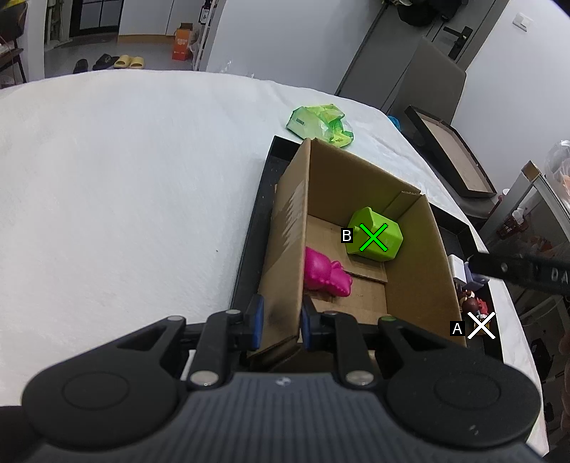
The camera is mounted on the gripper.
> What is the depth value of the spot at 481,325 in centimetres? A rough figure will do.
30 cm.
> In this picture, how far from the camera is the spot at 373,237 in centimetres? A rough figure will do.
27 cm.
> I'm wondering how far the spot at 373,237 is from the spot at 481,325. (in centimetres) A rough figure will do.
25 cm.
